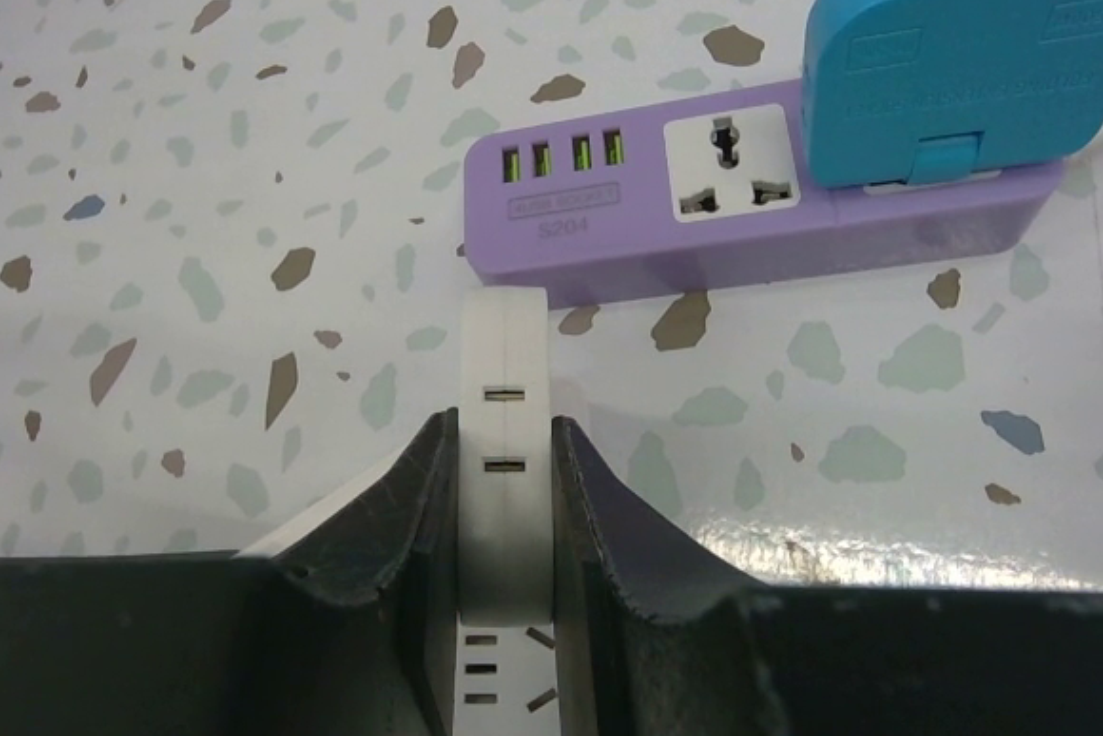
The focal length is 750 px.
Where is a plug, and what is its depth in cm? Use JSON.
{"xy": [503, 428], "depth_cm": 12.8}
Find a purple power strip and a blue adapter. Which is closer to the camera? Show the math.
Purple power strip: pixel (744, 191), depth ~ 20.4 cm
Blue adapter: pixel (955, 40), depth ~ 15.4 cm
Compare the depths: 15.4 < 20.4
Closer to the camera: blue adapter
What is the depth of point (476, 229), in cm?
22.2
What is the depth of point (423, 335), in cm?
24.8
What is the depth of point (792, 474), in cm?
20.5
